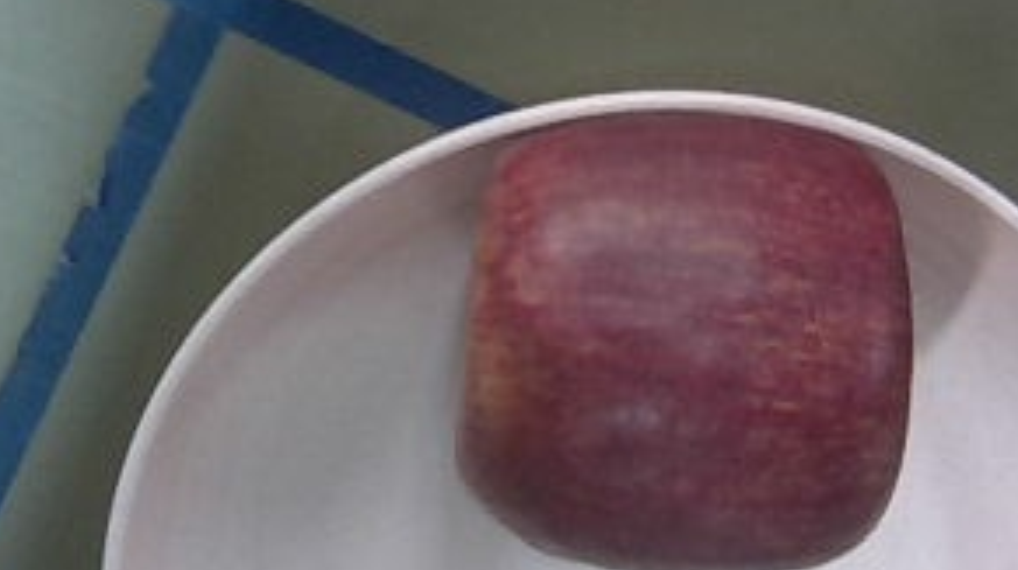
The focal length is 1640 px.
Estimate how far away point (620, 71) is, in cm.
29.7
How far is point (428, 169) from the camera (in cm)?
27.5
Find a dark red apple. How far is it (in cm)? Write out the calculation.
Location: (687, 323)
Opposite edges: (470, 325), (909, 359)
Apparent size = √((909 - 470)² + (359 - 325)²) = 440 px
Physical size ≈ 6.4 cm
Distance = focal length · physical size / apparent size = 1640 · 6.4 / 440 = 23.9 cm
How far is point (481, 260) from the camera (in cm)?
24.6
